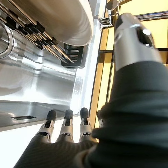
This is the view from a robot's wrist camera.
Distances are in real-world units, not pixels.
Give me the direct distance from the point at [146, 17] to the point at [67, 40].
My estimate is 38.4 cm.

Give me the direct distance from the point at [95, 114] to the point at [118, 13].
My estimate is 40.7 cm.

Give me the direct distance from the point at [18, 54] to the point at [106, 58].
My estimate is 36.2 cm.

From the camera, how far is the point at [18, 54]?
The depth is 38.3 cm.

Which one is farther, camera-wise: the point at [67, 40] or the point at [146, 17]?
the point at [146, 17]

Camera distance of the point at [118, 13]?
I'd estimate 41.9 cm.

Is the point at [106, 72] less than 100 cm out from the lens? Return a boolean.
True

